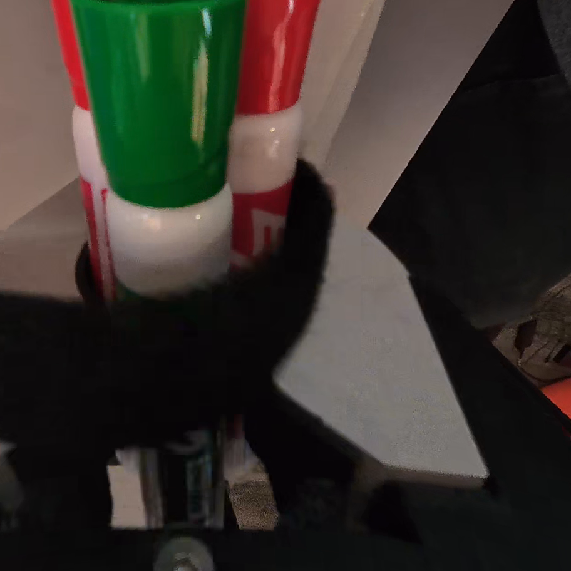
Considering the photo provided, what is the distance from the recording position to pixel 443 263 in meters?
0.43

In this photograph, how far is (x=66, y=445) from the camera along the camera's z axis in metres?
0.07

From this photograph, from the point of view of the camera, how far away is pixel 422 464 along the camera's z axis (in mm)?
72

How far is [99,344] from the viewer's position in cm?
6.9

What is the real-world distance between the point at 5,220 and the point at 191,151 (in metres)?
0.20

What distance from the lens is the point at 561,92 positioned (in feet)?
1.13

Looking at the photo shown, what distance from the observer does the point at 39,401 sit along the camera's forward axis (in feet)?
0.21

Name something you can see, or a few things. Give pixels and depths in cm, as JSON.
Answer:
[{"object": "black strap", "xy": [81, 347], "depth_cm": 6.8}]

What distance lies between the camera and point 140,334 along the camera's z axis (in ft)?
0.23

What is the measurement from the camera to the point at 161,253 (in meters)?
0.06

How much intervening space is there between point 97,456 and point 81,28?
5.5cm

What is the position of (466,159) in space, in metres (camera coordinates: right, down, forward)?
(0.123, -0.094, 0.383)

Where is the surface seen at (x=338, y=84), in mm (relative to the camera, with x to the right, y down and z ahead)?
(8, -35, 86)
